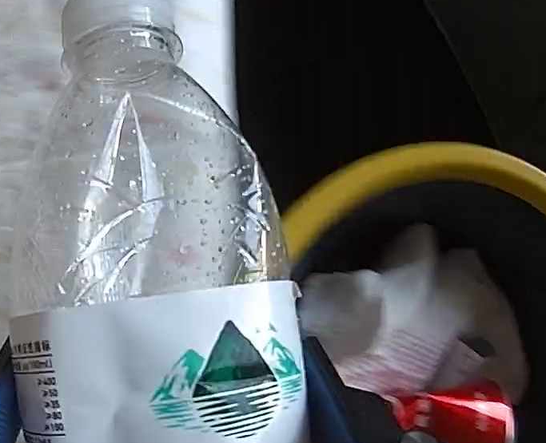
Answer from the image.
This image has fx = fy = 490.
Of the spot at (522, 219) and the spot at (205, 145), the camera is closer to the spot at (205, 145).
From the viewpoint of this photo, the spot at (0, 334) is 0.178 meters away.
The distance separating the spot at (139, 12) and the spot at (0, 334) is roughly 0.142 meters.
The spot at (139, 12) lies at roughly 0.125 meters from the camera.
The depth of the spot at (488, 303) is 0.283 meters.
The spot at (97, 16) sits 0.122 meters from the camera.
